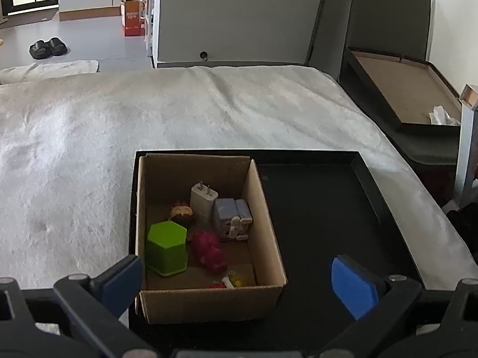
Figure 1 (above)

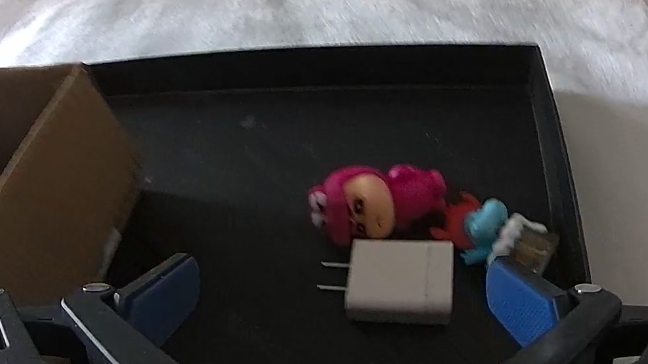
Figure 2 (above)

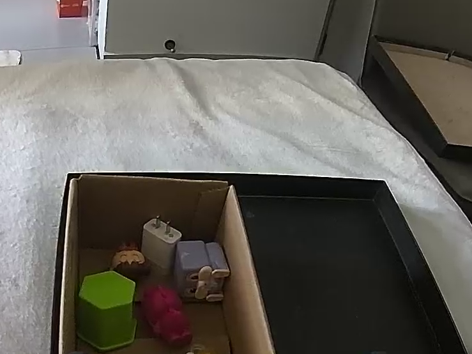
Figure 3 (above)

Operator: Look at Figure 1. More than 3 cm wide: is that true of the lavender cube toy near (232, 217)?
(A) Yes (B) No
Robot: A
